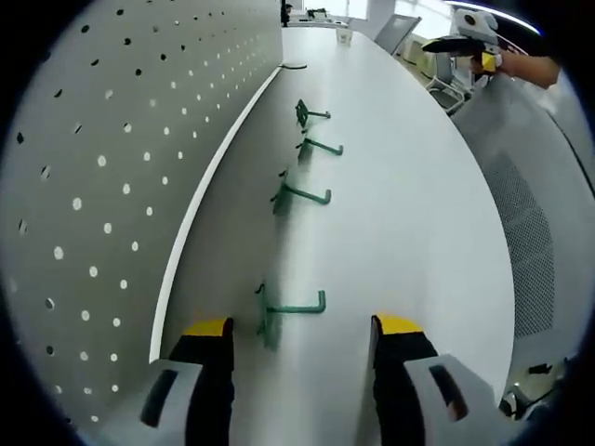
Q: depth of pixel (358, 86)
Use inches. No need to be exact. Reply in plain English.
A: 11 inches.
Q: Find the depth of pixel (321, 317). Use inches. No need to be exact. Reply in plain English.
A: Close to 5 inches.
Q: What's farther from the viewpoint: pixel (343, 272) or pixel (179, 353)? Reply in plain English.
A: I think pixel (343, 272).
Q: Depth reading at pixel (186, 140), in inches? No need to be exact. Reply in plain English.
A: It's roughly 5 inches from the lens.
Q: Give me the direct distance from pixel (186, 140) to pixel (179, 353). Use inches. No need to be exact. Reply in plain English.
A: It's about 6 inches.
